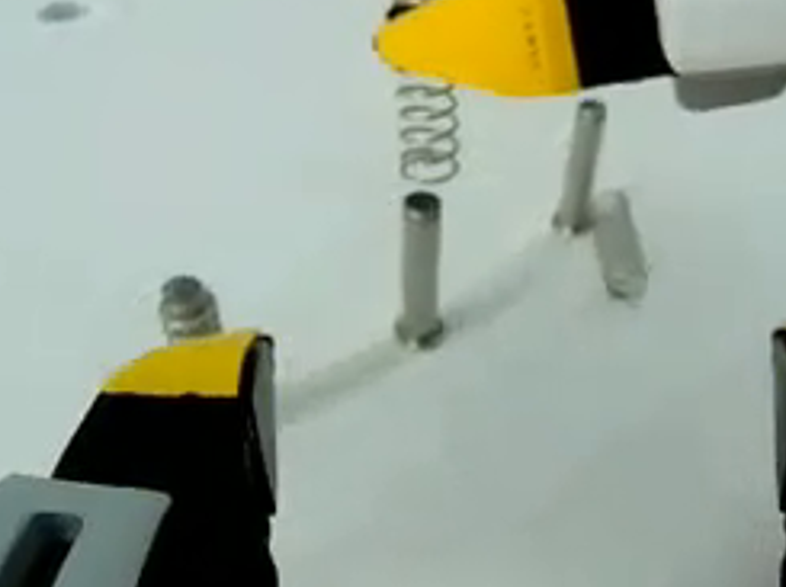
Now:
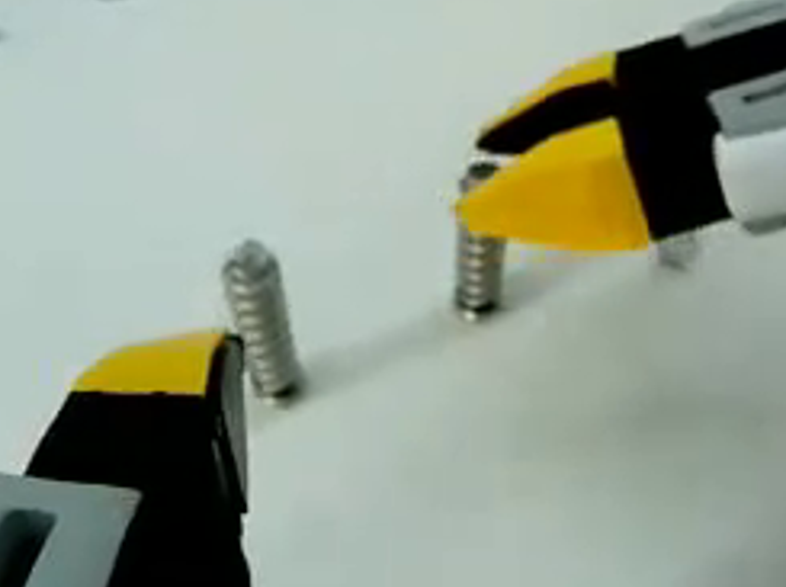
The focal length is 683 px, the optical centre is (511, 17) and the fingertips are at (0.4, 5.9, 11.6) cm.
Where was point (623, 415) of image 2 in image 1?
[585, 440]
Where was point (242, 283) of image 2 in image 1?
[179, 319]
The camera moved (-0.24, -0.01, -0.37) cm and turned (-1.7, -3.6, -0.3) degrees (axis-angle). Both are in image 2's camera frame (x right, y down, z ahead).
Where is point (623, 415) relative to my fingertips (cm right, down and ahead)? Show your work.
In image 1: (585, 440)
Lens distortion: too large to triangulate
Depth ≈ 17.9 cm
Right of the camera ≈ 3.4 cm
Down from the camera ≈ 12.0 cm
From the fingertips = (right, down, depth) − fingertips = (3.4, 12.0, 17.9) − (0.4, 5.9, 11.6) = (3.0, 6.1, 6.3) cm
Is that point where the fingertips would close? no
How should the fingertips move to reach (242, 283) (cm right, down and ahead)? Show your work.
In image 1: (179, 319)
Lens distortion: too large to triangulate
Depth ≈ 15.0 cm
Right of the camera ≈ -6.7 cm
Down from the camera ≈ 6.6 cm
From the fingertips = (right, down, depth) − fingertips = (-6.7, 6.6, 15.0) − (0.4, 5.9, 11.6) = (-7.1, 0.7, 3.4) cm
Is that point where the fingertips would close? no
